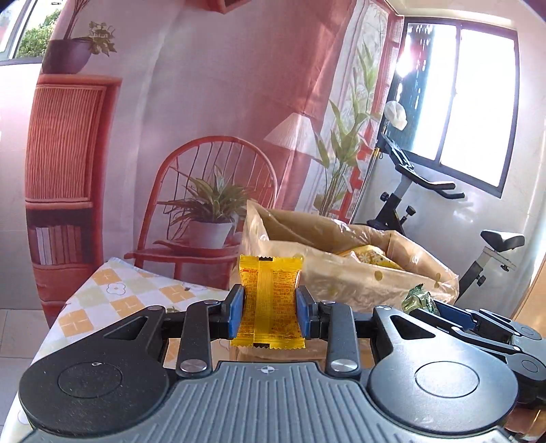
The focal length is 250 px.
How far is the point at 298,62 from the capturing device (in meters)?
0.65

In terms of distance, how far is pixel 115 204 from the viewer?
527 millimetres

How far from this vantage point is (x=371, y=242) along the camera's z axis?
1.474 ft

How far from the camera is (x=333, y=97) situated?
0.79 meters

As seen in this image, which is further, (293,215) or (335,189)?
(335,189)

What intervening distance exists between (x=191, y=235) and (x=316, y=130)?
0.53 metres

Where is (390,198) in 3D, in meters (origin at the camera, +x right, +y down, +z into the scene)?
(0.652, -0.173, 1.245)

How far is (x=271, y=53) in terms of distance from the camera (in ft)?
1.92

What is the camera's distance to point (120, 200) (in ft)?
1.75

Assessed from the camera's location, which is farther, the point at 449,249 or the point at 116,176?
the point at 449,249

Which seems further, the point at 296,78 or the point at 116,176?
the point at 296,78

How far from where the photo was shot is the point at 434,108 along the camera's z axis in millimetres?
1354

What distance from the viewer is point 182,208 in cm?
65.1

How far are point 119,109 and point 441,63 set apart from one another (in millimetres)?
2024

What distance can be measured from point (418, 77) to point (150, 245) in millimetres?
2032

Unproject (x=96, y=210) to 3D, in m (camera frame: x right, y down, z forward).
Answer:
(-0.399, -0.047, 0.495)

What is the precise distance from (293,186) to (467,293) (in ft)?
3.69

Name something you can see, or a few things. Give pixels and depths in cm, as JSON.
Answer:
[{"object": "open cardboard box", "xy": [345, 272], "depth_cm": 23.4}, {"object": "exercise bike", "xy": [486, 236], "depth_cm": 82.6}, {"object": "table", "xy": [113, 300], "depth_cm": 38.6}, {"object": "yellow snack packet", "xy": [269, 292], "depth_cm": 13.7}, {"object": "green packet", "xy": [418, 301], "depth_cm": 19.8}, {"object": "red chair", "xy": [194, 251], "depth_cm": 72.9}]
